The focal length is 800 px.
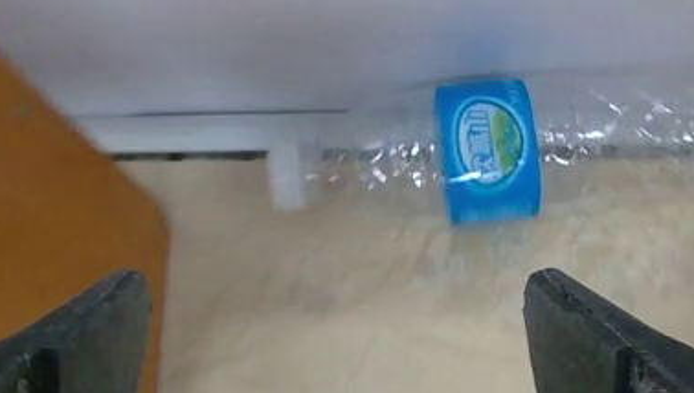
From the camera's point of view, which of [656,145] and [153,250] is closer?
[153,250]

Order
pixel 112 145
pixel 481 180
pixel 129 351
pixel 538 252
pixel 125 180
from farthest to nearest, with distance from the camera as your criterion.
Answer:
pixel 112 145
pixel 538 252
pixel 481 180
pixel 125 180
pixel 129 351

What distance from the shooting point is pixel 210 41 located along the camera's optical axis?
0.340 metres

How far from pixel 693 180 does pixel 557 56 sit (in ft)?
0.323

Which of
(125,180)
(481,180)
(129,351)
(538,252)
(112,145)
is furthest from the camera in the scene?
(112,145)

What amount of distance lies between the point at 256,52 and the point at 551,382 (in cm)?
24.7

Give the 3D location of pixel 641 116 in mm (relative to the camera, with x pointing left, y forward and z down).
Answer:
(-144, 389, -39)

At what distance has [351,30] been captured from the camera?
1.076ft

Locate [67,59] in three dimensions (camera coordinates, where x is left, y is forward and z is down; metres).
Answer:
(0.127, 0.358, -0.062)

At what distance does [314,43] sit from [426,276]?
0.123 meters

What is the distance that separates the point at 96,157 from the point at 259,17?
0.085m

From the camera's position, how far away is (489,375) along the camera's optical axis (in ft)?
1.190

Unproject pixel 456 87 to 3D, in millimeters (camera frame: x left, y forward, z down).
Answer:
(-49, 359, -49)

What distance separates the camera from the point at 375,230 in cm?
39.0

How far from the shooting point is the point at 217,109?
0.408m

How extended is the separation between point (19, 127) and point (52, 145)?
0.022 m

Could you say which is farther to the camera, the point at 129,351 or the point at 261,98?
the point at 261,98

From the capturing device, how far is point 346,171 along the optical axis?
0.400 meters

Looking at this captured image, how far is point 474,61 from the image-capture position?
13.91 inches

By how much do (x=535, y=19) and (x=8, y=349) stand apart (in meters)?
0.261

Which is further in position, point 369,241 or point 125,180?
point 369,241

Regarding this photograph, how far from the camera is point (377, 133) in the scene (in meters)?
0.401

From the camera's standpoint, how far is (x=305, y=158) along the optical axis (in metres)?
0.403
